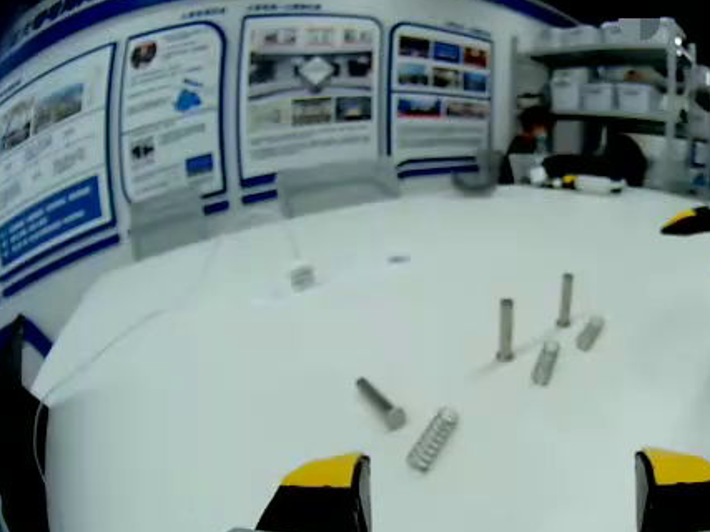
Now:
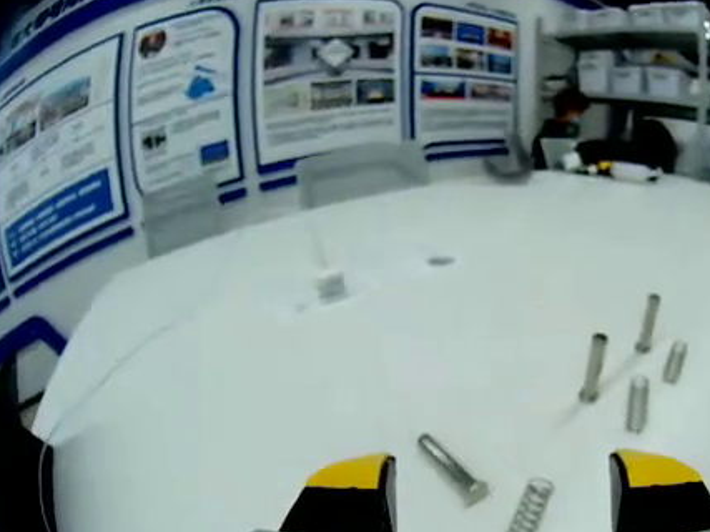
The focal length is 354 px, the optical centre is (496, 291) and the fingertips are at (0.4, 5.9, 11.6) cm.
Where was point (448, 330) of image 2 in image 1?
[396, 310]
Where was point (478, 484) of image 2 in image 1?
[394, 410]
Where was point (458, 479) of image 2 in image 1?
[378, 407]
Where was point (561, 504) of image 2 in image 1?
[466, 432]
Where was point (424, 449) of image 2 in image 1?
[358, 390]
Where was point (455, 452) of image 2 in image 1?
[381, 389]
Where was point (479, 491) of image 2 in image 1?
[397, 417]
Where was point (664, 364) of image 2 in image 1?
[578, 334]
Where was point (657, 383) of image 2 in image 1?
[570, 348]
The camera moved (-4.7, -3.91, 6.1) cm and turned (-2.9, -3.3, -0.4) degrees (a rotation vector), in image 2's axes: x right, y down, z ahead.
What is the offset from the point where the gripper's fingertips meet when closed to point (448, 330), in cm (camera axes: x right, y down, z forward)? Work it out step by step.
Same point in image 1: (396, 310)
Lens distortion: small
Corrected for the turn = (396, 310) rotated by (2.9, 3.3, 0.4) degrees = (418, 291)
Parallax in y = 291 − 330 = -39 px
Pixels from centre = 291 − 291 = 0 px
Depth = (focal length × move down − pixels from centre × move ahead) ÷ parallax = (354 × (-3.91) − 0 × 6.1) ÷ (-39) = (-1384.14 − 0) ÷ (-39) = -1384.14 ÷ (-39) = 35.5 cm
Right of the camera = (x − centre x) × depth ÷ focal length = (448 − 496) × 35.5 ÷ 354 = -4.8 cm
Down from the camera = (y − centre y) × depth ÷ focal length = (330 − 291) × 35.5 ÷ 354 = 3.9 cm
From the fingertips = (right, down, depth) − fingertips = (-4.8, 3.9, 35.5) − (0.4, 5.9, 11.6) = (-5.2, -2.0, 23.9) cm
Would the fingertips close on that exact spot? no
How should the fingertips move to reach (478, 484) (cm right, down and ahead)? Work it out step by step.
Same point in image 1: (394, 410)
Lens distortion: too large to triangulate
Depth by eye ≈ 18.3 cm
Right of the camera ≈ -1.1 cm
Down from the camera ≈ 11.2 cm
From the fingertips = (right, down, depth) − fingertips = (-1.1, 11.2, 18.3) − (0.4, 5.9, 11.6) = (-1.5, 5.3, 6.7) cm
Would the fingertips close on that exact spot? no
